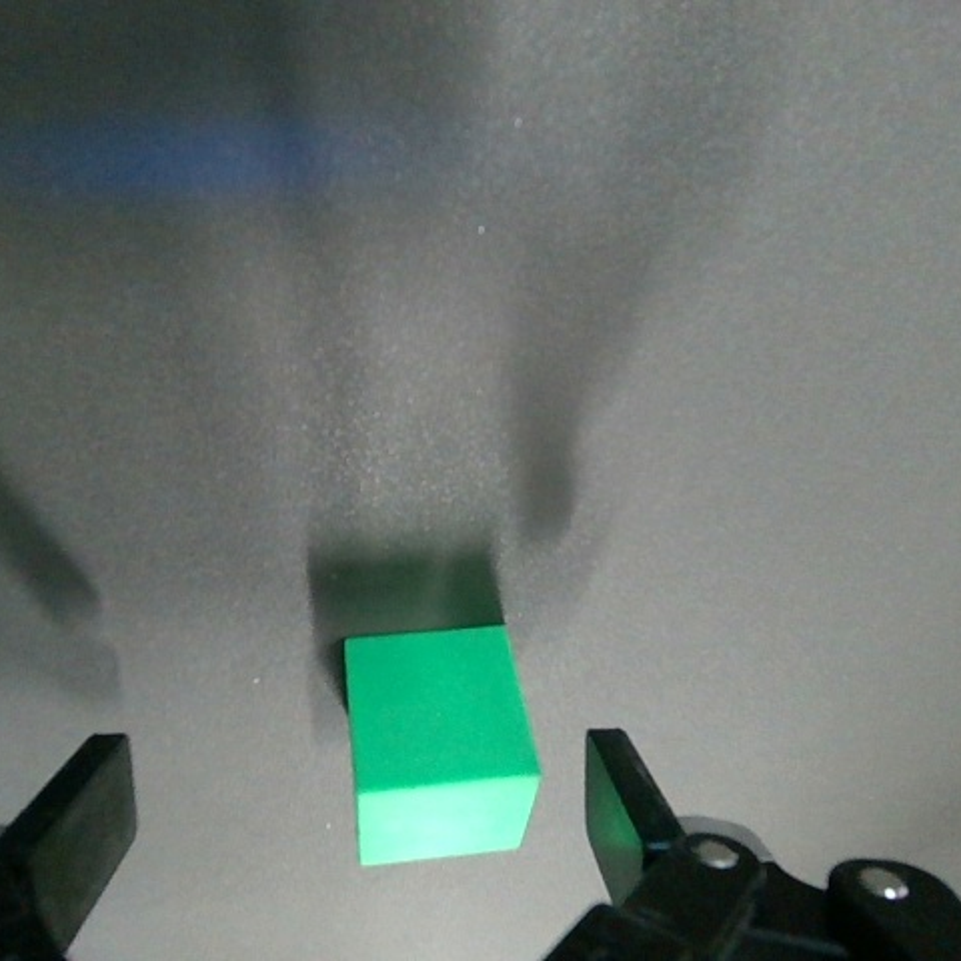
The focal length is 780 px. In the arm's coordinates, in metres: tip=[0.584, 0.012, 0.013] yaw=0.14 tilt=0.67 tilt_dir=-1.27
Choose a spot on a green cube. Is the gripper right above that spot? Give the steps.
Green cube: pixel (441, 739)
Spot straight below the gripper: (361, 782)
Offset right in the image ≈ 0.016 m
Offset up in the image ≈ 0.022 m
Image right, in the arm's axes = (cos(yaw), sin(yaw)) = (cos(0.14), sin(0.14)) = (0.990, 0.140)
Image up, in the arm's axes = (-sin(yaw), cos(yaw)) = (-0.140, 0.990)
Move = offset right · image right + offset up · image up = 0.016 · (0.990, 0.140) + 0.022 · (-0.140, 0.990) = (0.013, 0.024) m
Goal = tip + move = (0.584, 0.012) + (0.013, 0.024) = (0.597, 0.036) m
Distance to move = √(0.013² + 0.024²) = 0.027 m
Lined up (within 0.02 m)? 0.027 ≥ 0.02, so no
